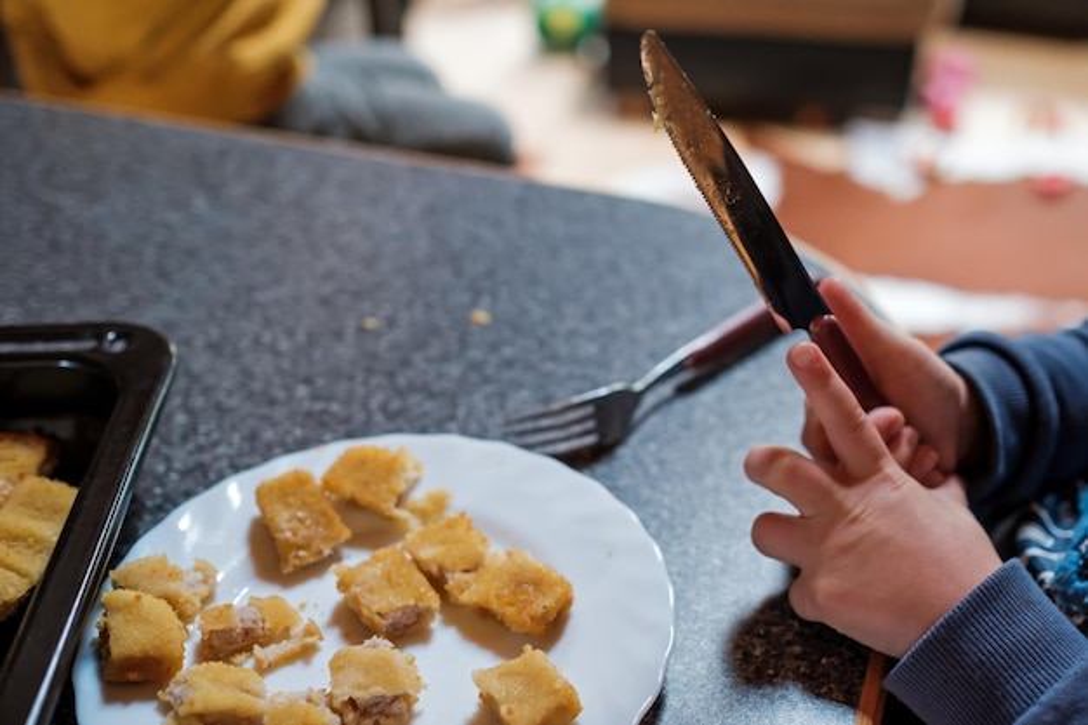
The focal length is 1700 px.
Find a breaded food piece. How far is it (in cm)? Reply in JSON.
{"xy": [515, 591], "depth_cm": 58.6}
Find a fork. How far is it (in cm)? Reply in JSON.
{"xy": [624, 397], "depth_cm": 68.3}
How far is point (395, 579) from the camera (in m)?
0.59
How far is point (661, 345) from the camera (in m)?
0.73
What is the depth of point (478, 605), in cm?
59.0
